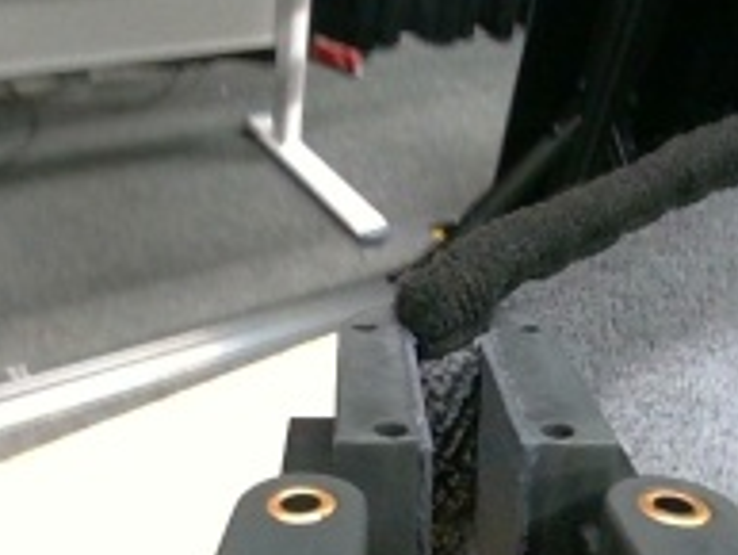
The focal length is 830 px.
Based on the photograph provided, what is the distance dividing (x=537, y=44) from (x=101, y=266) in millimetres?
828

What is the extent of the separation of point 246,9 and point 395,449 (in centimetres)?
167.6

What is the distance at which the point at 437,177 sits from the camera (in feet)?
6.085

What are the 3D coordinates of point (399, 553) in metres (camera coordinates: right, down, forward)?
(0.003, 0.027, 0.079)

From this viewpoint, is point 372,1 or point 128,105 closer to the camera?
point 128,105

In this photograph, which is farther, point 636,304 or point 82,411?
point 82,411

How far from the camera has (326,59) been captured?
2.232 m

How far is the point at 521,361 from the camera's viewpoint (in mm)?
92

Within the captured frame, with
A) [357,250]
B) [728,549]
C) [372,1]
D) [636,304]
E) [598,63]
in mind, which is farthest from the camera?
[372,1]

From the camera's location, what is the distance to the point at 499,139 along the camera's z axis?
203.9cm

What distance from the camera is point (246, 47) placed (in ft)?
5.570

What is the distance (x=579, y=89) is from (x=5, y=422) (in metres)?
1.066

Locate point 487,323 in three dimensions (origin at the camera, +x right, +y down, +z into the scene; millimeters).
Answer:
(15, 6, 104)

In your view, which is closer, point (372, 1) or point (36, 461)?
point (36, 461)

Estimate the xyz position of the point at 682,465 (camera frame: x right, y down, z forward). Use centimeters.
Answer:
(4.5, 2.7, 11.9)

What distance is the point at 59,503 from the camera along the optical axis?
0.330 metres

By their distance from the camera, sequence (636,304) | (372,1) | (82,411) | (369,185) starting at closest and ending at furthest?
1. (636,304)
2. (82,411)
3. (369,185)
4. (372,1)

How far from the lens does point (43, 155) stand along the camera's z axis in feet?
5.578

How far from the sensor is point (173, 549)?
0.321 m

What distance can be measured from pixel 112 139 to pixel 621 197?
1783mm

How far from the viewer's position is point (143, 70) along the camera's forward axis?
2.058m

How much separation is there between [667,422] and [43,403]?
1.153 metres

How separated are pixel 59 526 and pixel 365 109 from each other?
1822mm
